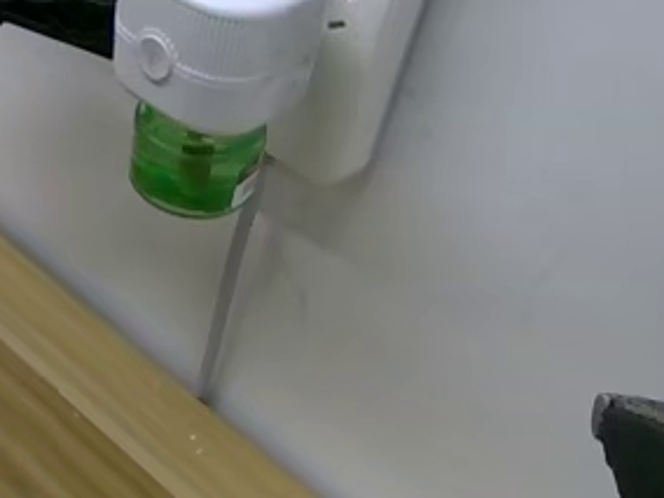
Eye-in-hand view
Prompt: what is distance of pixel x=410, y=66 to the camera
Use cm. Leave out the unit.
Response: 34.1

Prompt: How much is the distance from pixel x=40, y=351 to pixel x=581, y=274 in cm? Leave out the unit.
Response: 28.2

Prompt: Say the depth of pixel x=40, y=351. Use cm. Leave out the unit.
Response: 47.3

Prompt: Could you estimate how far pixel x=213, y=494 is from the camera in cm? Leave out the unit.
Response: 43.1

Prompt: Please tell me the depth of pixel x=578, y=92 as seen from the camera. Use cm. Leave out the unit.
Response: 30.9

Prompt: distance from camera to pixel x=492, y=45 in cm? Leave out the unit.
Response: 31.9

